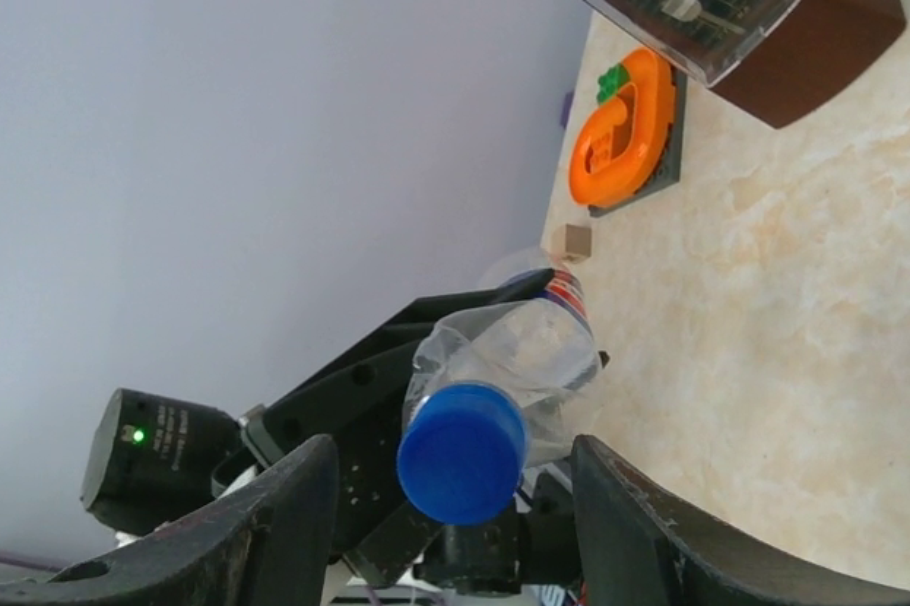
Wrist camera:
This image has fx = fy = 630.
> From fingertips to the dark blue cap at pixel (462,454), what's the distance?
4 mm in a straight line.
